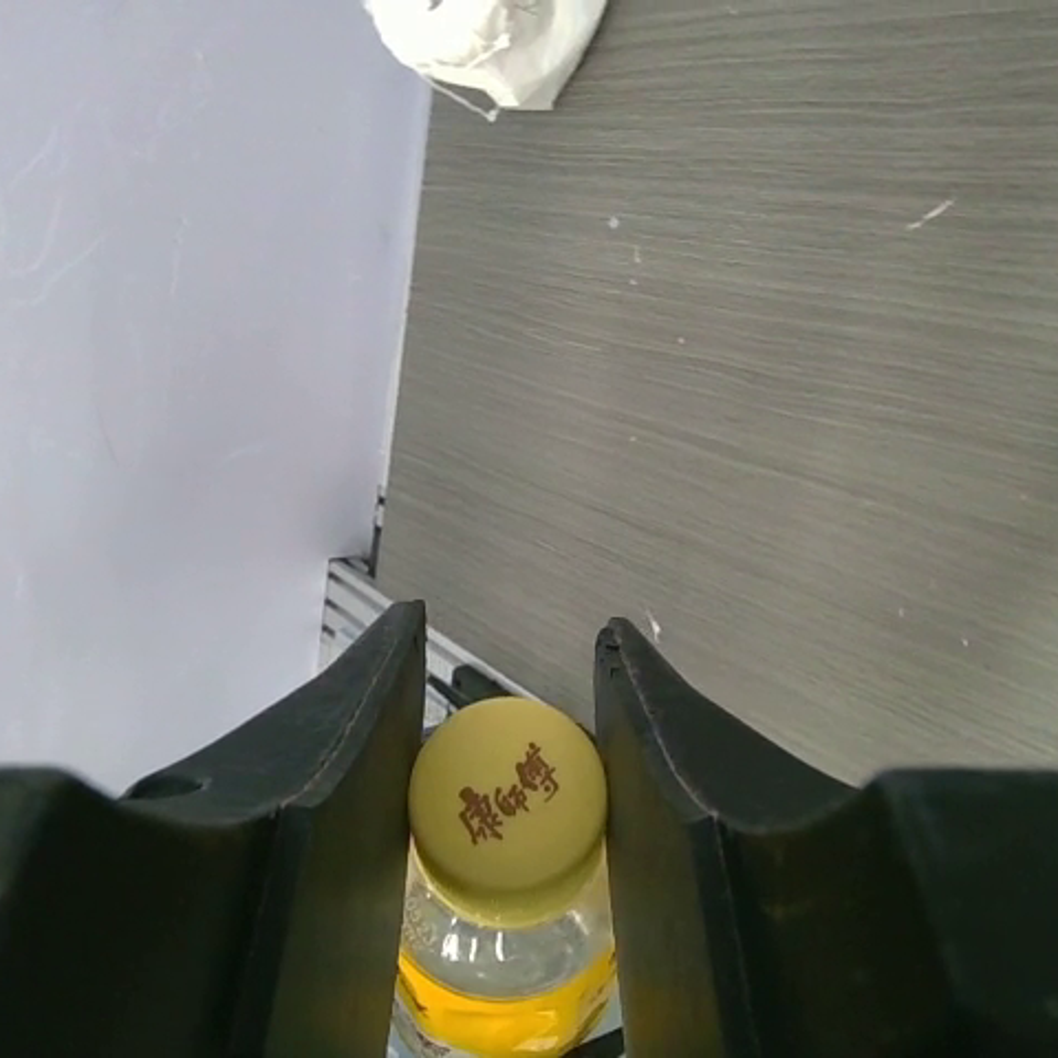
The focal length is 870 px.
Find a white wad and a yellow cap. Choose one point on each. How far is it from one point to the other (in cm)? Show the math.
White wad: pixel (505, 49), depth ~ 53.1 cm
Yellow cap: pixel (510, 781), depth ~ 12.4 cm
Offset in the image plane ~ 33.3 cm
Depth offset = 53.1 - 12.4 = 40.7 cm
Total distance = sqrt(offset in the image plane**2 + depth offset**2) = sqrt(33.3**2 + 40.7**2) = 52.6 cm
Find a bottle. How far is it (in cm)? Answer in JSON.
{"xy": [519, 986], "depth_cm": 16.3}
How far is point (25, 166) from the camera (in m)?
0.58
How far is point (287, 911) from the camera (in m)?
0.07
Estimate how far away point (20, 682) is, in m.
0.70
